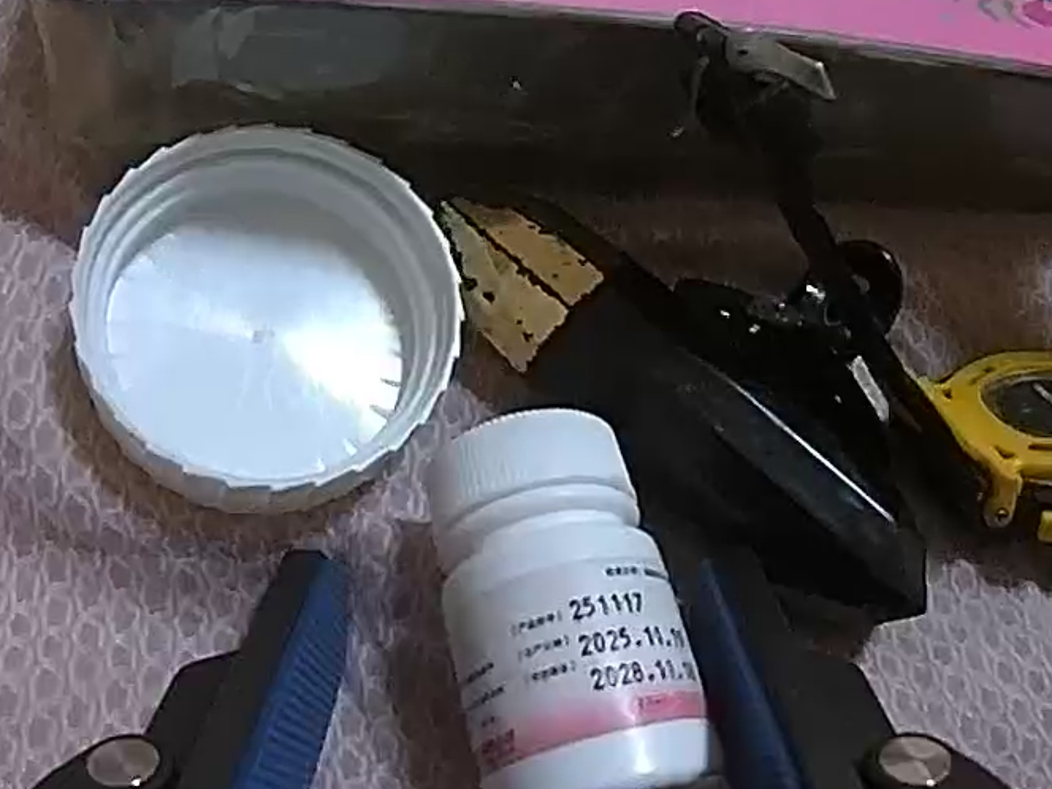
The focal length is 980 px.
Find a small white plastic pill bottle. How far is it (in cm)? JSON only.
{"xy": [564, 628], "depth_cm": 9.7}
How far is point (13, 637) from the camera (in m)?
0.103
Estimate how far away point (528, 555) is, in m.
0.103
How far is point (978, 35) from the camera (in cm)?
18.4
